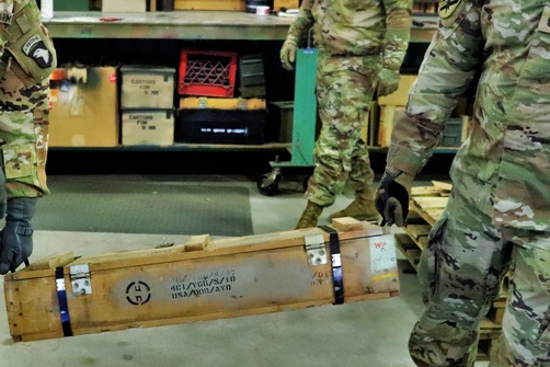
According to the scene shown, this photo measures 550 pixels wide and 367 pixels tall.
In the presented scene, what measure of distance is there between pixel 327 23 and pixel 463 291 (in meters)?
2.73

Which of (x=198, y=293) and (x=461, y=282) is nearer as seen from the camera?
(x=461, y=282)

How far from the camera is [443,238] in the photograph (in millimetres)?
2439

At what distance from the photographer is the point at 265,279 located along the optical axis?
312 cm

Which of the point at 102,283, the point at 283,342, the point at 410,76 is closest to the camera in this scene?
the point at 102,283

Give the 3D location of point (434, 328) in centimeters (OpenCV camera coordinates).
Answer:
(46, 43, 250)

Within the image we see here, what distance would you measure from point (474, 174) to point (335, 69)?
101 inches

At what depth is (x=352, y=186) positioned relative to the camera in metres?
5.63

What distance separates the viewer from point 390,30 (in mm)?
4675

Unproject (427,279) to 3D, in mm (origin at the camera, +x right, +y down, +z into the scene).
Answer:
(442, 282, 2484)

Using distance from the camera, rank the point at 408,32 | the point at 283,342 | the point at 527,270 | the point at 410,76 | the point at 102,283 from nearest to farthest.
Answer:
the point at 527,270 → the point at 102,283 → the point at 283,342 → the point at 408,32 → the point at 410,76

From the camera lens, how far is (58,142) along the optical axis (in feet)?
18.9

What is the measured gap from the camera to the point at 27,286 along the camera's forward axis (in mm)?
2868

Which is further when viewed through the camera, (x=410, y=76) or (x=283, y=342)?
(x=410, y=76)

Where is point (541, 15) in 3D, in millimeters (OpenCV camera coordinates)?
(653, -415, 2119)

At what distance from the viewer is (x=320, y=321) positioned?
384cm

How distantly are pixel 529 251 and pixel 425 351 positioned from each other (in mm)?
512

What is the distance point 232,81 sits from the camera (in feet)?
19.9

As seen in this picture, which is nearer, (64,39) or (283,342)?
(283,342)

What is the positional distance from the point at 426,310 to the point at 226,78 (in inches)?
149

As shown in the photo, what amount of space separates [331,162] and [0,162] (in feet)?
8.90

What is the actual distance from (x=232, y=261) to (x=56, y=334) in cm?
70

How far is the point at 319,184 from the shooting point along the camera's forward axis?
4.83 meters
